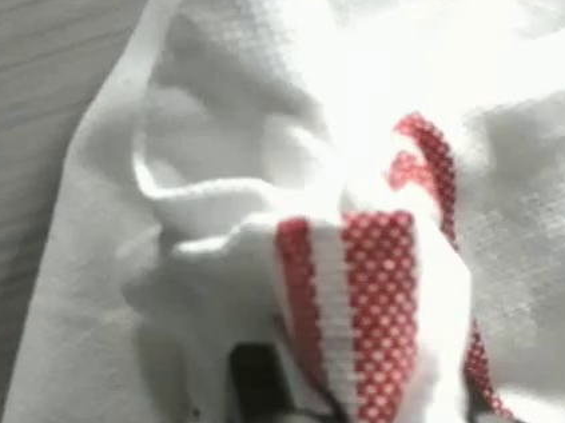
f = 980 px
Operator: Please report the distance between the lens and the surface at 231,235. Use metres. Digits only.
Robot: 0.177
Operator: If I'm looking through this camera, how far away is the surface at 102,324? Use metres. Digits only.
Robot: 0.215
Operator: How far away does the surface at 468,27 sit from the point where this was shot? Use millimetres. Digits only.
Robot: 219
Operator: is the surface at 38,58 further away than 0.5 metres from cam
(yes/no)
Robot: No.
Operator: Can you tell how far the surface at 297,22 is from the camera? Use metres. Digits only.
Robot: 0.189
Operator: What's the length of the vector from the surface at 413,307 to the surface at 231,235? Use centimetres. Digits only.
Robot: 4.0
